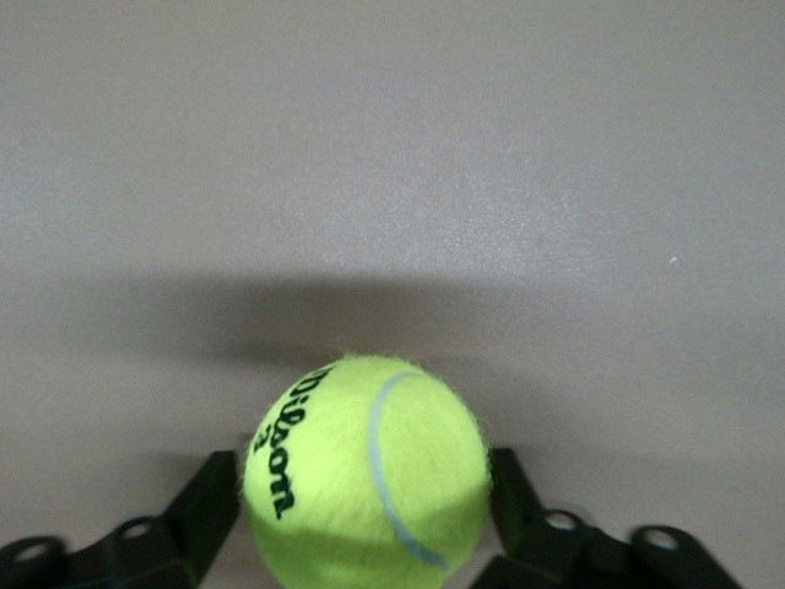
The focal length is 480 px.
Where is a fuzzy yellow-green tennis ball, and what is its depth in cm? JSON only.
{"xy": [366, 485], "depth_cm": 11.1}
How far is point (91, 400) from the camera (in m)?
0.162
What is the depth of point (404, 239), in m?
0.161
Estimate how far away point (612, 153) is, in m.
0.160
